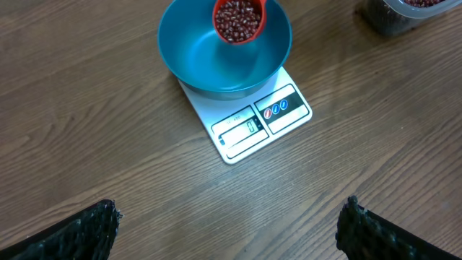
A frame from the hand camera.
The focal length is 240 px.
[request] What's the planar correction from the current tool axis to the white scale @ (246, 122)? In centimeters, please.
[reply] 2.2 centimeters to the right and 6.8 centimeters down
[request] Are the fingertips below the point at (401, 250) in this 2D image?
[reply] no
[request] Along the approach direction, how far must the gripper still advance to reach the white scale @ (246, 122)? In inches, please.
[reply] 9.5 inches
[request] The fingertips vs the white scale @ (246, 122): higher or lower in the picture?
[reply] lower
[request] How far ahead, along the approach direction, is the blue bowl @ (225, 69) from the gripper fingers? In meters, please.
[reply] 0.282 meters
